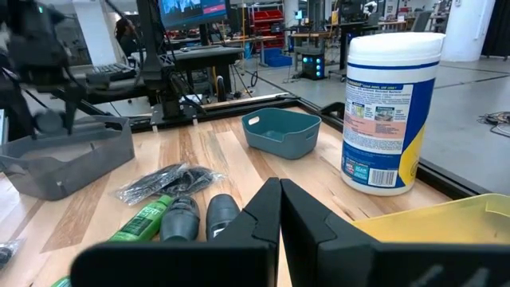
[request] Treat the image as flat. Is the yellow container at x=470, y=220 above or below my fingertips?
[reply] Below.
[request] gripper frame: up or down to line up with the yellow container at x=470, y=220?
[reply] Down.
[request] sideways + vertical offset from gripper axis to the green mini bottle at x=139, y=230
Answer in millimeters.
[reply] 150 mm left; 150 mm down.
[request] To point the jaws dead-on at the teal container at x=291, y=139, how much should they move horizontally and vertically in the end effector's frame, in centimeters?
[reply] 5.4 cm right; 9.9 cm down.
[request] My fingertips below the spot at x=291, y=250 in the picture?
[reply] No.
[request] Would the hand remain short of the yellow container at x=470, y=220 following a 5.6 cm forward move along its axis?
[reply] Yes.
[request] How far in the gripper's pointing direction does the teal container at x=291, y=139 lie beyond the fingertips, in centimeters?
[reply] 34.5 cm.
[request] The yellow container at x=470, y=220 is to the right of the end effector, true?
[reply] Yes.
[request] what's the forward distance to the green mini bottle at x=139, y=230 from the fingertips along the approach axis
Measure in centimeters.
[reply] 15.9 cm.
